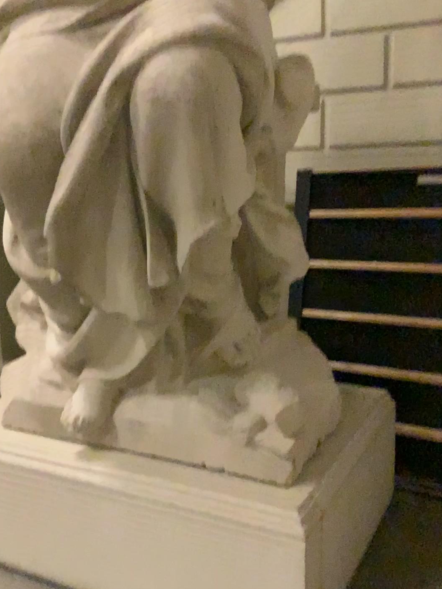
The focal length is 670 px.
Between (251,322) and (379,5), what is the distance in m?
2.07

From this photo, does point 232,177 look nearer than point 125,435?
Yes

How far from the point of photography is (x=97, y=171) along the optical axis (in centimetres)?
180

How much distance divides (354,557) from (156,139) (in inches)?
67.6

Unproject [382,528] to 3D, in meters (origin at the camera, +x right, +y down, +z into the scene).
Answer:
(0.67, 0.97, 2.80)

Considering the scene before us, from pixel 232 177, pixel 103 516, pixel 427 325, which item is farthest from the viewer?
pixel 427 325

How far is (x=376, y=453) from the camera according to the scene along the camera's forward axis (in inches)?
108

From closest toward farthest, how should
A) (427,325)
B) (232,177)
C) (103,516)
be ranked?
(232,177) < (103,516) < (427,325)

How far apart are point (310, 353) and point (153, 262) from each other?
1109 millimetres

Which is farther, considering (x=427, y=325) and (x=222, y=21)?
(x=427, y=325)

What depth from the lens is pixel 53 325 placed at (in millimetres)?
2328

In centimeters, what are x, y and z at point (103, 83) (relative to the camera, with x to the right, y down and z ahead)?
(-32, -57, 178)

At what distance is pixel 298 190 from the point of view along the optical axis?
344 cm

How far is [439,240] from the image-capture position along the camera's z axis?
313 centimetres

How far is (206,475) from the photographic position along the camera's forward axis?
2.20 meters

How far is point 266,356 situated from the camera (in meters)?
2.29

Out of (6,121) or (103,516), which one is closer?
(6,121)

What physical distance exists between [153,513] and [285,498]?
0.45 metres

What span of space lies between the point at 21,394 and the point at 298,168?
1.82 meters

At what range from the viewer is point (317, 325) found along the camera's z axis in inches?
132

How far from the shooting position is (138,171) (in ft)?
5.87

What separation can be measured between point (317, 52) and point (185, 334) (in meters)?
2.05

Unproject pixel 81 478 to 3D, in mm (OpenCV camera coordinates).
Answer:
(-480, 635, 2294)
